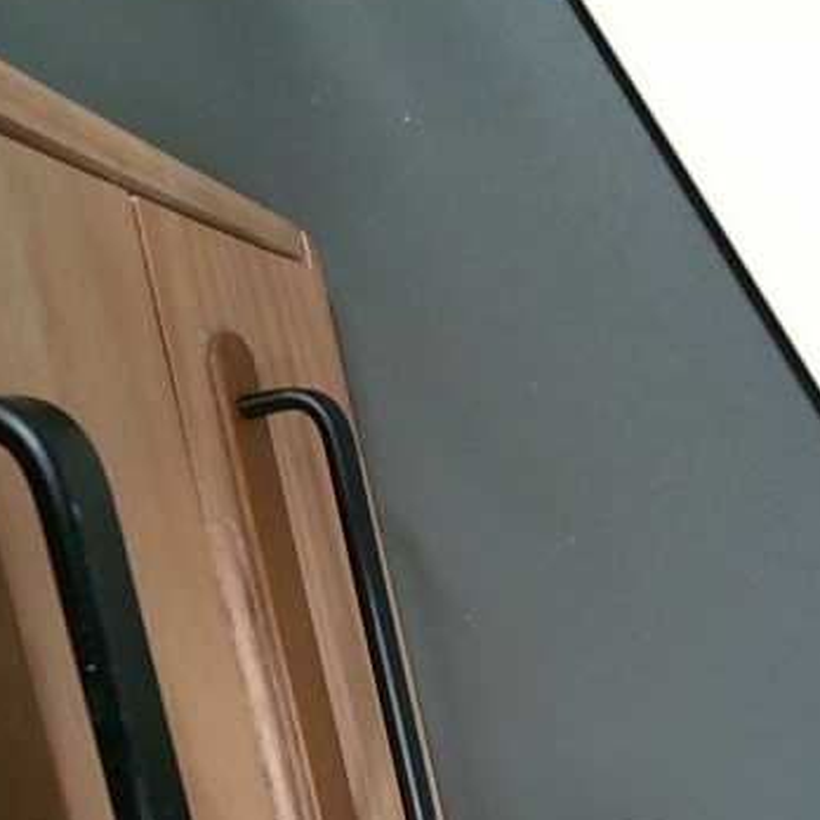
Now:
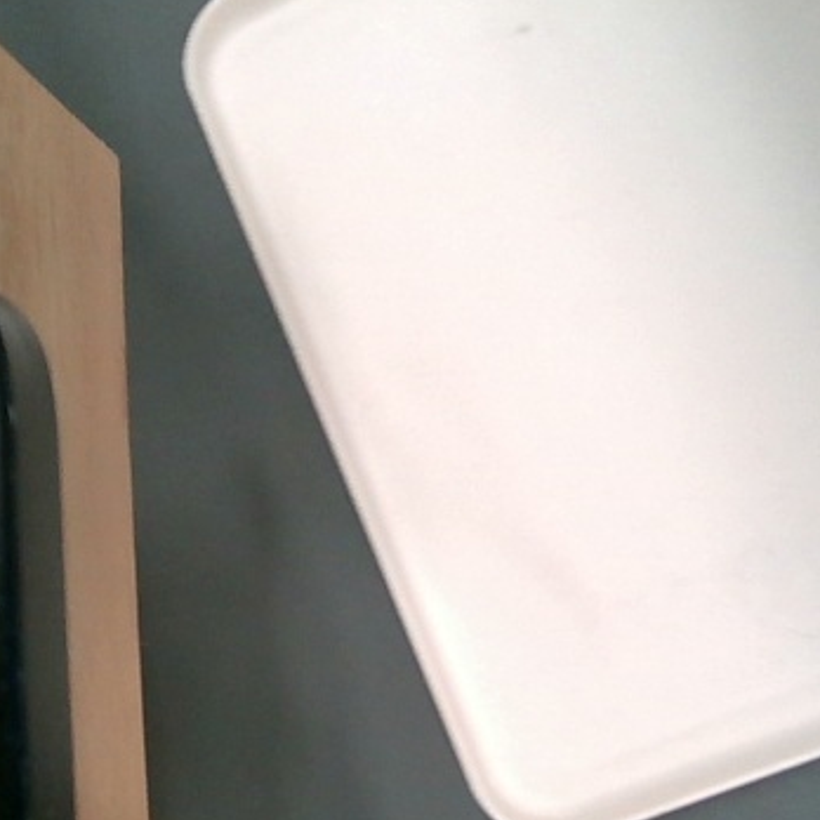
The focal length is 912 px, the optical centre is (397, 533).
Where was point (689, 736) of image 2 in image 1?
out of view
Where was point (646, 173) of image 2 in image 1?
out of view
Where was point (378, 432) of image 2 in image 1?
[810, 286]
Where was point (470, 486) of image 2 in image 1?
out of view
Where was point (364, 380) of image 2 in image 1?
[788, 233]
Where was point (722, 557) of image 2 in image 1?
out of view
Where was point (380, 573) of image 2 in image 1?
out of view
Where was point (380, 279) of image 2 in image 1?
[795, 120]
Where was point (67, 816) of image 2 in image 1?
on the gripper
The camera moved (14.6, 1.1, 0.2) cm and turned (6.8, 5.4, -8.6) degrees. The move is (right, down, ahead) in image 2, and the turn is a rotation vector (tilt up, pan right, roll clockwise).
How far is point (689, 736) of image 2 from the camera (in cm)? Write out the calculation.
In image 1: out of view, so can't triangulate
Depth by eye ≈ 35.7 cm
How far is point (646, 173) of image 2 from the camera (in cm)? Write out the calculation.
In image 1: out of view, so can't triangulate
Depth by eye ≈ 36.0 cm
